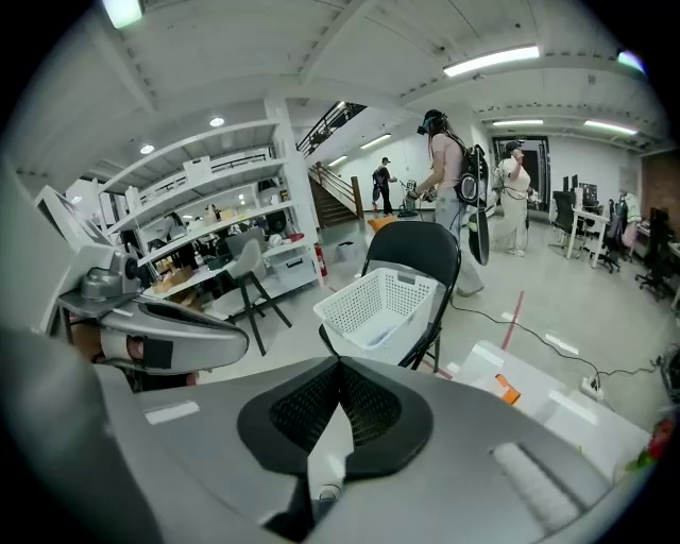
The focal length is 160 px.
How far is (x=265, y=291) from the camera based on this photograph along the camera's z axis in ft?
3.679

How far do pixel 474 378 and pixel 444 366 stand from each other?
0.541m

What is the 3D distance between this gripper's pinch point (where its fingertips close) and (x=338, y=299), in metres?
0.454

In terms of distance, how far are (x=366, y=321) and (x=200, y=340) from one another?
2.097 feet

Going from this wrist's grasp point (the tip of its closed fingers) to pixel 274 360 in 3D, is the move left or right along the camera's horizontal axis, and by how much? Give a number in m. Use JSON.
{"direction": "left", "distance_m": 0.486}

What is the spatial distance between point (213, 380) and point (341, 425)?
1.053 meters

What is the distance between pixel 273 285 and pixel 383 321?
4.699 ft

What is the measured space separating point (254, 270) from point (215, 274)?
53.2cm

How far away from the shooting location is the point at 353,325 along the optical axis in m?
0.630

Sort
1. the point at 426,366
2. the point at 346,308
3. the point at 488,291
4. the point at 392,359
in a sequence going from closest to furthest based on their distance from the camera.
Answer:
the point at 392,359 < the point at 346,308 < the point at 426,366 < the point at 488,291

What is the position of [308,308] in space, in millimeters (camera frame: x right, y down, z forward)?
(-321, 324, 1591)

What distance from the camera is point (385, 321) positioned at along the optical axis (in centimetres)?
65.5

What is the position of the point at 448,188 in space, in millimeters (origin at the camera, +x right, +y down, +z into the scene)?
(788, -641, 948)

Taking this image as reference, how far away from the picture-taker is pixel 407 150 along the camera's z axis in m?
3.514

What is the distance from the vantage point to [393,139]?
364.4 cm

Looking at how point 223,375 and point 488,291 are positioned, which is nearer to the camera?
point 223,375

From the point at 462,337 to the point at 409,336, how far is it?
2.637 ft

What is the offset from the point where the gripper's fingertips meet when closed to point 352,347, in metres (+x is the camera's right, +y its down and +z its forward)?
(0.037, 0.130, 0.284)

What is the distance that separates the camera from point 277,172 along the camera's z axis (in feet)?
5.440

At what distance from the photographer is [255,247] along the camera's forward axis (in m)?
1.171

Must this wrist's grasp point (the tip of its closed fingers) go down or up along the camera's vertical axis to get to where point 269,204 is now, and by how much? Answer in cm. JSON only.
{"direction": "up", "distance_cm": 78.6}

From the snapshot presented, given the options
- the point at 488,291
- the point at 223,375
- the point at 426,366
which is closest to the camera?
the point at 426,366

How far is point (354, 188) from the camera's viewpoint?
4.236 metres

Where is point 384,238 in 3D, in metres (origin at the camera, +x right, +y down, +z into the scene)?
(0.202, -0.176, 0.714)

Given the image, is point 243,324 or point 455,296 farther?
point 243,324

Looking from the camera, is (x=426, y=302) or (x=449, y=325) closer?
(x=426, y=302)

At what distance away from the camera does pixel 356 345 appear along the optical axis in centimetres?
34.3
